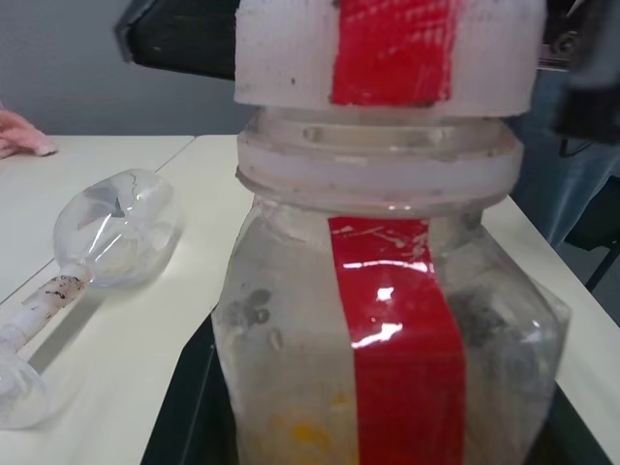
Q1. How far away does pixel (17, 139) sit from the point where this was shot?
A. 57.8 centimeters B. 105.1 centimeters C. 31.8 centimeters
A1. A. 57.8 centimeters

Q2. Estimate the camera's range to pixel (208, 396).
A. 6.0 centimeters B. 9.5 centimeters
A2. A. 6.0 centimeters

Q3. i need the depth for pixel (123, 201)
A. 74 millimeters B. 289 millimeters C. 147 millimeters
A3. B. 289 millimeters

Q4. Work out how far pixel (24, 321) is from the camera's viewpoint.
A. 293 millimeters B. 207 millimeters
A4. B. 207 millimeters

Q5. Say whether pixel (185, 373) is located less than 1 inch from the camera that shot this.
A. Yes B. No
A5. B. No

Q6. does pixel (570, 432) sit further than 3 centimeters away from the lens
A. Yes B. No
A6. A. Yes

